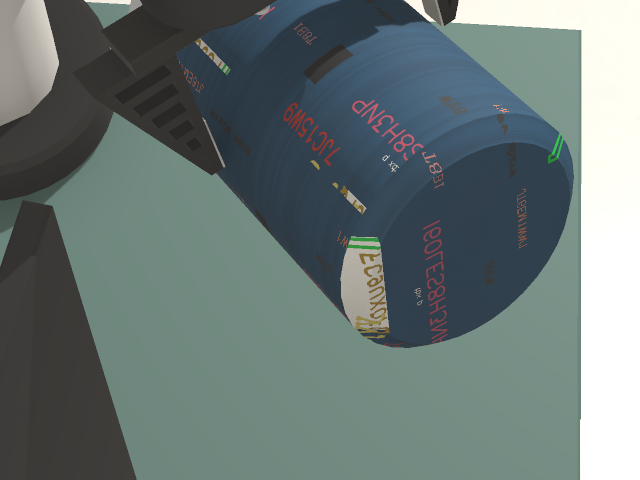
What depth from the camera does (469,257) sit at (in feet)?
1.647

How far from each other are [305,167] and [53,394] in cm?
9.7

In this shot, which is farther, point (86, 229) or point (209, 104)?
point (86, 229)

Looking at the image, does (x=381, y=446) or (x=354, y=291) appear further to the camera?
(x=381, y=446)

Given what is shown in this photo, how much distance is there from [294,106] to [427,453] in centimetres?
41.1

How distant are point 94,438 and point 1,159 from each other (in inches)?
15.93

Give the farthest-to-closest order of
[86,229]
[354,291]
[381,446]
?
[86,229]
[381,446]
[354,291]

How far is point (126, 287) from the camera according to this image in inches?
36.38

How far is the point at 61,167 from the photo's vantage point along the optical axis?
0.940 metres

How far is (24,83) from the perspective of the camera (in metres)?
0.910

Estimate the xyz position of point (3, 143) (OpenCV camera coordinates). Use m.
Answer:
(-0.172, -0.052, 0.925)

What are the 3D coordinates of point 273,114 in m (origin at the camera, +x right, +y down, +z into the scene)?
(-0.014, -0.037, 0.508)

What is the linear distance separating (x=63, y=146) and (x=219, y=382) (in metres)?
0.156

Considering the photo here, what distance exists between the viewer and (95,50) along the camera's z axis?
0.952m

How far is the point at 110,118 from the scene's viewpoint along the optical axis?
0.966 metres

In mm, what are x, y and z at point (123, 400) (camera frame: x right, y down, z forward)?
(-103, 84, 894)

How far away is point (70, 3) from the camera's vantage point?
0.966 m

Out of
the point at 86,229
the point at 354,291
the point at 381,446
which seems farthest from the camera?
the point at 86,229

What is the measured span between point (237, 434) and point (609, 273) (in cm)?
111.4

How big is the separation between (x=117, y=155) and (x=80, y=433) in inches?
17.89

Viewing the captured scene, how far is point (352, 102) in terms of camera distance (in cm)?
49.1

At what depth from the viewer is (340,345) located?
908mm

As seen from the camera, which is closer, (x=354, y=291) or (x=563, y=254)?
(x=354, y=291)
